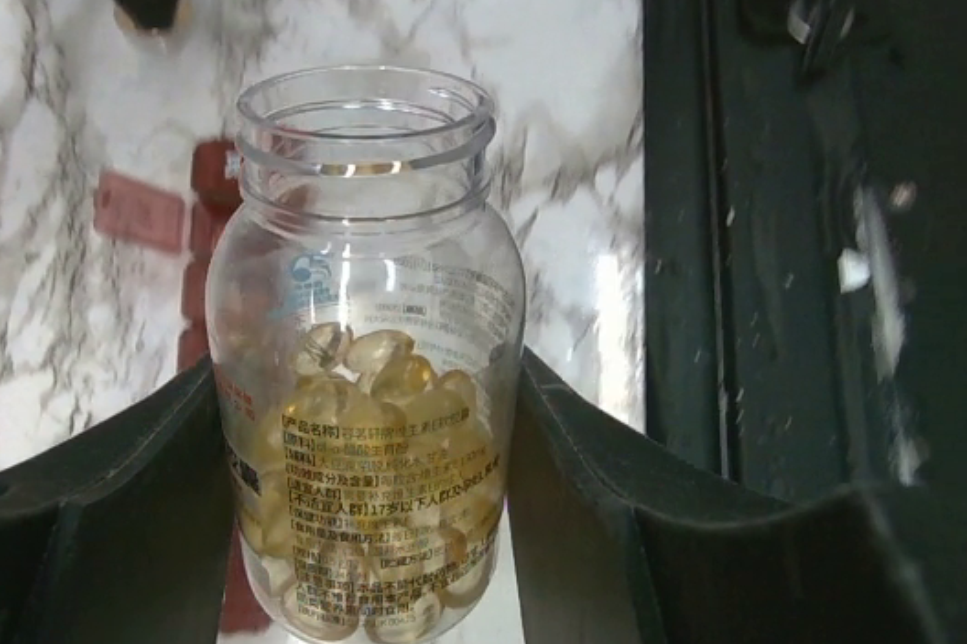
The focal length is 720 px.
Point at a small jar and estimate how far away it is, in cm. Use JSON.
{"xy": [367, 280], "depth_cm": 9.9}
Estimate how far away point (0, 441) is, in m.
0.295
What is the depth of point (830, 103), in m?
0.337
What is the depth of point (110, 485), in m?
0.079
